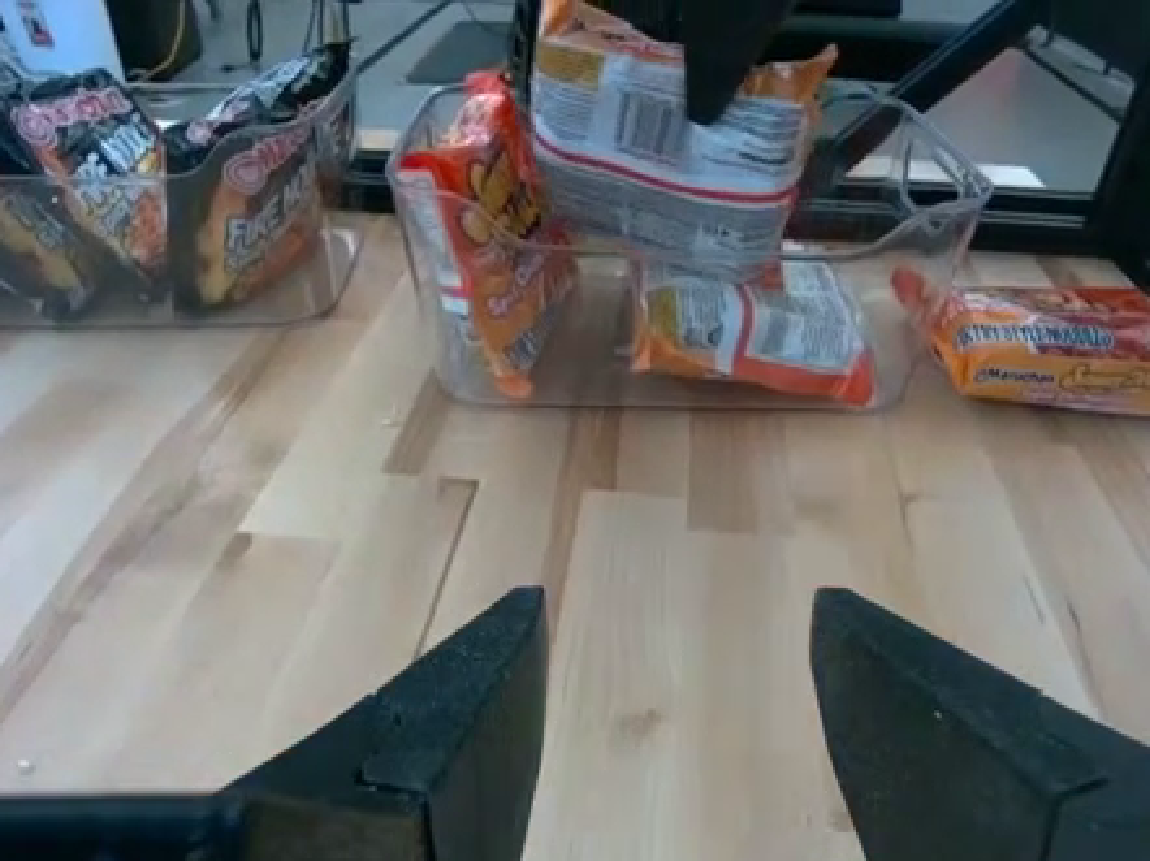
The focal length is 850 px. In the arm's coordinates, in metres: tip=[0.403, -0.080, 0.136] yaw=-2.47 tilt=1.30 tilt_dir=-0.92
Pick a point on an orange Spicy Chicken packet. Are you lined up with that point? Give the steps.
Orange Spicy Chicken packet: pixel (469, 183)
Going straight down, the gripper lands: below the picture
Offset right in the picture ≈ -0.065 m
Offset up in the picture ≈ 0.275 m
Picture right, in the arm's axes = (cos(yaw), sin(yaw)) = (cos(-2.47), sin(-2.47)) = (-0.783, -0.622)
Picture up, in the arm's axes = (-sin(yaw), cos(yaw)) = (0.622, -0.783)
Move = offset right × picture right + offset up × picture up = -0.065 × (-0.783, -0.622) + 0.275 × (0.622, -0.783) = (0.222, -0.175) m
Goal = tip + move = (0.403, -0.080) + (0.222, -0.175) = (0.625, -0.255) m
Length of the move = √(0.222² + (-0.175)²) = 0.283 m
Lined up (within 0.02 m)? 0.283 ≥ 0.02, so no
